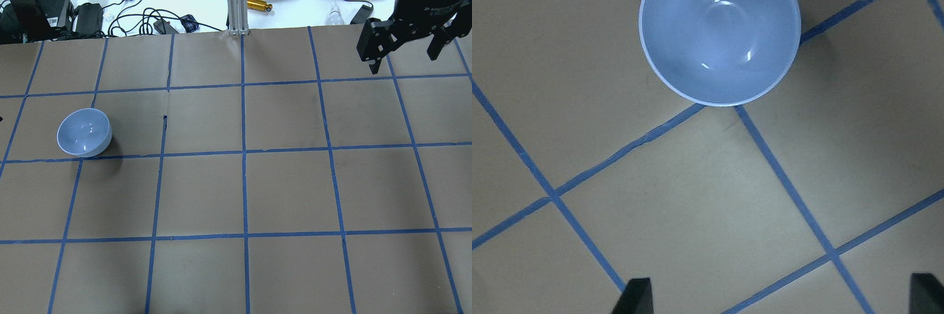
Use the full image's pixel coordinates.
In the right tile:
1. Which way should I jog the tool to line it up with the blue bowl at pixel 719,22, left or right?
left
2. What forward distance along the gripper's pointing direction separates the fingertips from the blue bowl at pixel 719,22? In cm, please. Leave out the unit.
30.3
